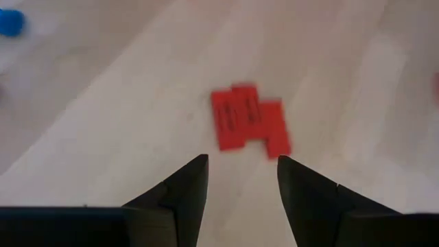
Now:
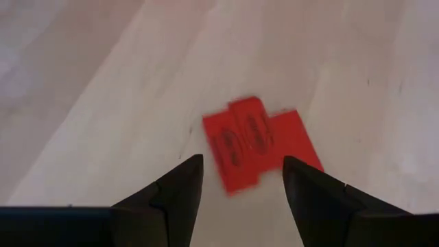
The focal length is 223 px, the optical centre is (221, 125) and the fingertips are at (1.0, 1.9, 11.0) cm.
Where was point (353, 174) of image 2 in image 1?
[312, 155]
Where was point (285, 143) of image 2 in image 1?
[268, 125]
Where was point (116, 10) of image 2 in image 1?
out of view
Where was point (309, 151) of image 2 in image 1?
[284, 134]
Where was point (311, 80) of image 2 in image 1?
[296, 81]
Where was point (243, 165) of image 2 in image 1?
[236, 131]
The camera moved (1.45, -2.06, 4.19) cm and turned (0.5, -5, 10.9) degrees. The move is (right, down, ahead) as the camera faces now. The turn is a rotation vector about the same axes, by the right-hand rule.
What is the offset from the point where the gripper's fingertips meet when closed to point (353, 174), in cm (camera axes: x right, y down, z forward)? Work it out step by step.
In image 1: (312, 155)
Lens distortion: small
Without the rotation = (312, 155) rotated by (-0.5, 5, -10.9) degrees = (340, 138)
Disparity in y = 138 − 174 = -36 px
Pixels from centre = 138 − 125 = 13 px
Depth = (focal length × move down − pixels from centre × move ahead) / disparity = (223 × (-2.06) − 13 × 4.19) / (-36) = (-459.38 − 54.47) / (-36) = -513.85 / (-36) = 14.3 cm
Right of the camera = (x − centre x) × depth / focal length = (353 − 221) × 14.3 / 223 = 8.5 cm
Down from the camera = (y − centre y) × depth / focal length = (174 − 125) × 14.3 / 223 = 3.1 cm
Offset = (right, down, depth) − fingertips = (8.5, 3.1, 14.3) − (1.0, 1.9, 11.0) = (7.5, 1.2, 3.3) cm
Between the fingers? no
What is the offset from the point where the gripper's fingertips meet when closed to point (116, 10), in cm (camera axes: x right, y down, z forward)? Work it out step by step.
In image 1: out of view, so can't triangulate
Depth by eye ≈ 16.1 cm
Right of the camera ≈ -7.7 cm
Down from the camera ≈ -8.4 cm
Offset = (right, down, depth) − fingertips = (-7.7, -8.4, 16.1) − (1.0, 1.9, 11.0) = (-8.7, -10.3, 5.1) cm
Between the fingers? no
